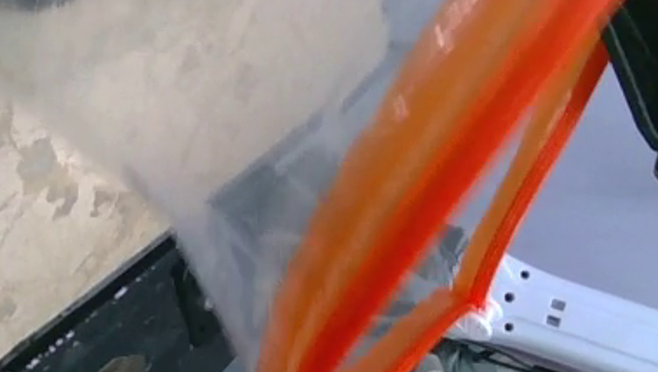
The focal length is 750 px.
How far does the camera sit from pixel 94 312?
418 millimetres

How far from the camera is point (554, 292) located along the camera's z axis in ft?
1.57

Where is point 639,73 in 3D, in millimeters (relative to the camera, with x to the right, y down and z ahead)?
(70, -25, 181)

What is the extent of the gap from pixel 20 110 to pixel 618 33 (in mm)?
269

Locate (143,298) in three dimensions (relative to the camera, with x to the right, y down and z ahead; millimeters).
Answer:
(-115, 69, 450)

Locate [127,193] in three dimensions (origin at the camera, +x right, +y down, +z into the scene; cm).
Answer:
(-11.6, 0.5, 42.5)

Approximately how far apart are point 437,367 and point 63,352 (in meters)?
0.62

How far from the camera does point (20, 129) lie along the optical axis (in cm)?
34.8

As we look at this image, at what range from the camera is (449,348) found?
946 millimetres

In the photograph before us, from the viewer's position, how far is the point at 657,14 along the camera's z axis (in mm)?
175

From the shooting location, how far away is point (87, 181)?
0.40m

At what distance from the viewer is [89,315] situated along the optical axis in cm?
41.3

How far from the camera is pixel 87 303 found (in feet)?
1.35

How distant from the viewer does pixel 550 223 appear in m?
0.78
